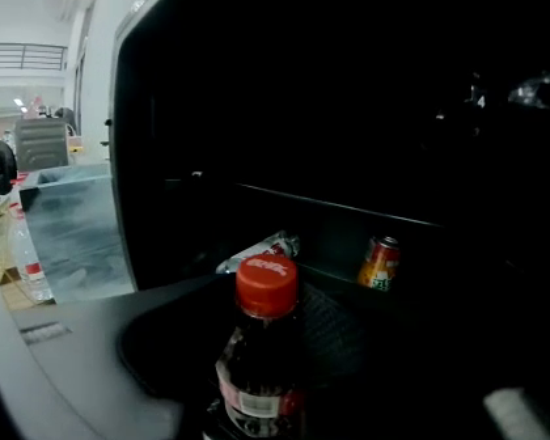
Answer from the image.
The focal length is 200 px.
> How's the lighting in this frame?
Most of the frame is very dark, with a bright room visible along the left edge.
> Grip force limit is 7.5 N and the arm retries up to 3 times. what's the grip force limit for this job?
The grip force limit is 7.5 N.
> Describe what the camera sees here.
A dark bottle with a red cap stands in front of a dark, box-like space holding an orange can and a silvery item, with a bright room containing a chair off to the left.
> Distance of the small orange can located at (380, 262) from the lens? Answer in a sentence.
I'd say 0.302m.
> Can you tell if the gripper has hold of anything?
No, it's too dark at the bottom of the frame to tell whether the gripper is touching the bottle.
